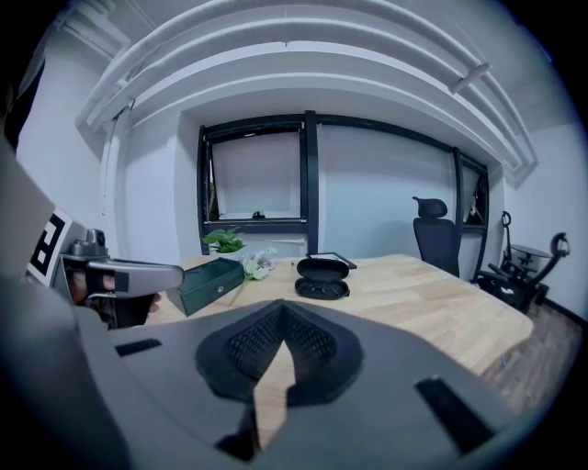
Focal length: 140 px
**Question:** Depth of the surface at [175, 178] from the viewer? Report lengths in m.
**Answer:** 0.752 metres.

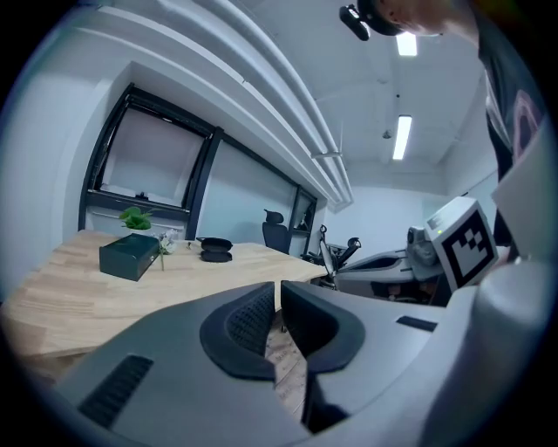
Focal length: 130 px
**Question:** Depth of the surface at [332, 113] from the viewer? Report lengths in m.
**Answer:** 2.064 metres.

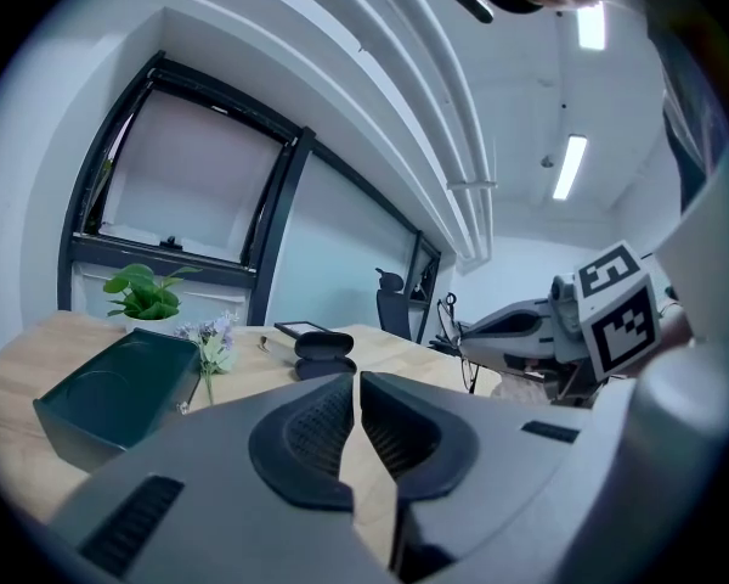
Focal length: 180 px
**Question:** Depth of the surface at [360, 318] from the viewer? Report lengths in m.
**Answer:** 1.713 metres.

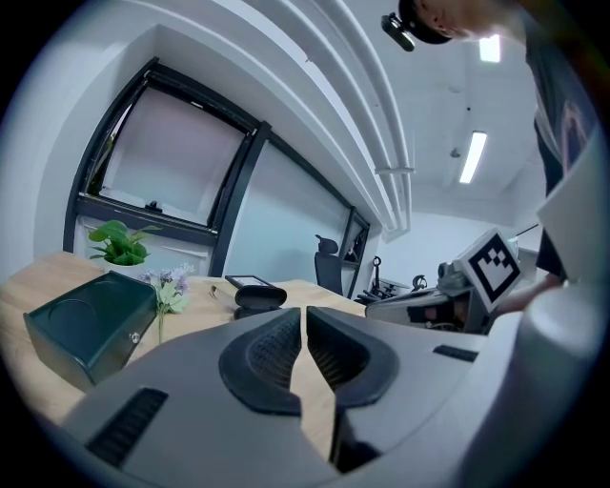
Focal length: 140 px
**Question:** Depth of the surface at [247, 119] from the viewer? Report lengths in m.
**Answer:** 0.785 metres.

